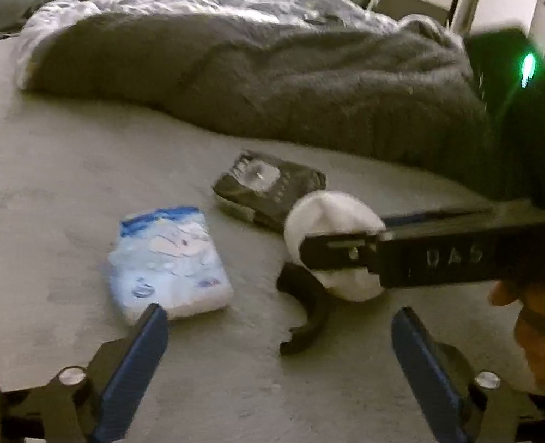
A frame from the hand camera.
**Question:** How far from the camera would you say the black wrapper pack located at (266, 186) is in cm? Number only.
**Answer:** 22.3

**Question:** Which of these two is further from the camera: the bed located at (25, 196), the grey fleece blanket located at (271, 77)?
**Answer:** grey fleece blanket

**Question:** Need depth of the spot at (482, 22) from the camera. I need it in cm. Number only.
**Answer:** 158.1

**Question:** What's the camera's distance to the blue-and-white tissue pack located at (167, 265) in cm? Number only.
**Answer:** 16.6

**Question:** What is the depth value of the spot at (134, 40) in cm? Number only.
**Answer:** 26.9

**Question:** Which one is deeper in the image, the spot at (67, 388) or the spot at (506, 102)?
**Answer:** spot at (506, 102)

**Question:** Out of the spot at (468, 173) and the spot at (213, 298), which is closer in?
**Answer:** spot at (213, 298)

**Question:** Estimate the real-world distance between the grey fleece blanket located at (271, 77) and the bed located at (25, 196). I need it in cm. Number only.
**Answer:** 24.7

